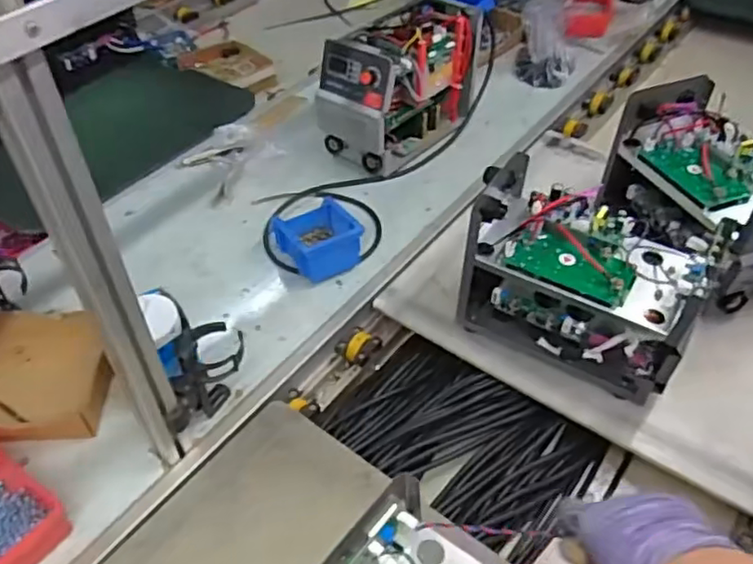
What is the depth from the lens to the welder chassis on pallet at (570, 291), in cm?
85.5
